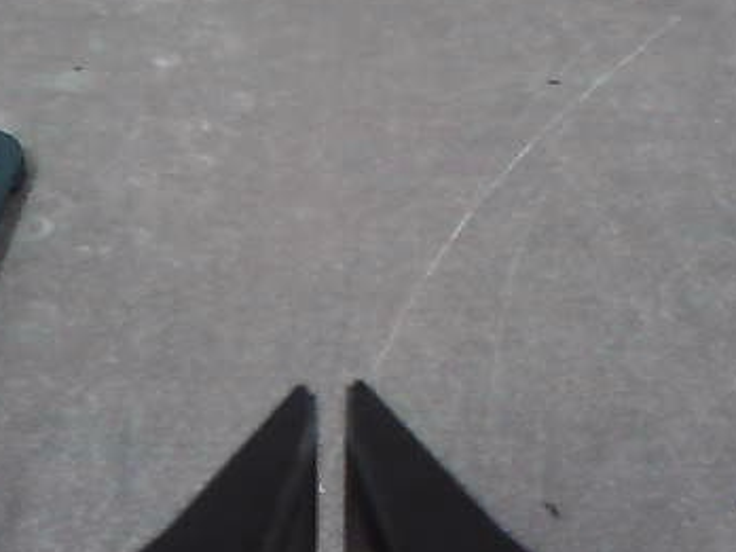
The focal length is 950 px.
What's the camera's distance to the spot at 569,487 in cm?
27.0 cm
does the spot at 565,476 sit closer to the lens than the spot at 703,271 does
yes
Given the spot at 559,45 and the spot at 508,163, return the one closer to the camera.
the spot at 508,163
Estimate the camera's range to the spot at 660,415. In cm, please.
29.3 cm
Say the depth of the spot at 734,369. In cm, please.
31.2 cm
